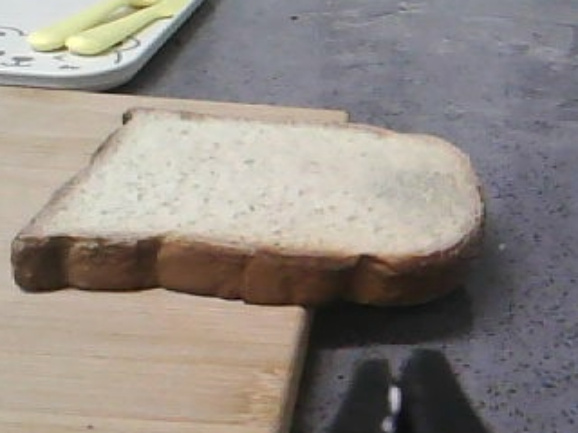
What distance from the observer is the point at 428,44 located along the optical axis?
573 mm

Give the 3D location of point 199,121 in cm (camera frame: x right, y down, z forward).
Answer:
(-3.4, -3.7, 34.9)

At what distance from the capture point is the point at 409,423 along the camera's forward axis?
0.306ft

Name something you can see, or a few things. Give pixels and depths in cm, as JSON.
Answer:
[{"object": "bread", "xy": [262, 204], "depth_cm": 28.7}]

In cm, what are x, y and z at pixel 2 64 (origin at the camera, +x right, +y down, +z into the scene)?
(-15.3, -8.3, 50.1)

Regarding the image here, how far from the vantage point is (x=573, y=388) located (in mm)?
256

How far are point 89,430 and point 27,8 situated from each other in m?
0.445

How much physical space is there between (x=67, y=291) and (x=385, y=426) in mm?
196

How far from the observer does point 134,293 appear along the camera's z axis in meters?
0.273

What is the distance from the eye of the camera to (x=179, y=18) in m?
0.563

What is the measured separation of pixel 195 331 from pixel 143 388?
27 millimetres

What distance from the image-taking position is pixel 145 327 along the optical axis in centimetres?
25.6

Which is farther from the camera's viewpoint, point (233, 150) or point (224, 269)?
point (233, 150)

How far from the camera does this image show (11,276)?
0.924ft

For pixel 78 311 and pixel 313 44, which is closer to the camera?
pixel 78 311

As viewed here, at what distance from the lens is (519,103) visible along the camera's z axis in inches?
18.66

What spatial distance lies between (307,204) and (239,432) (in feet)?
0.300

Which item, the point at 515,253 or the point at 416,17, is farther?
the point at 416,17
